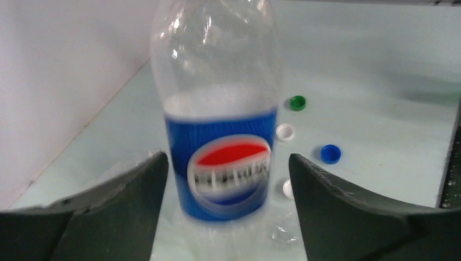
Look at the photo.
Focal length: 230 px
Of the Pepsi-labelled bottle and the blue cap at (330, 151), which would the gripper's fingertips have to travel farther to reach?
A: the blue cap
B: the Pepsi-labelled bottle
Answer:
A
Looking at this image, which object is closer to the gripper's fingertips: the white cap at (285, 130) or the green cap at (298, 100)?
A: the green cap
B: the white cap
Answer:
B
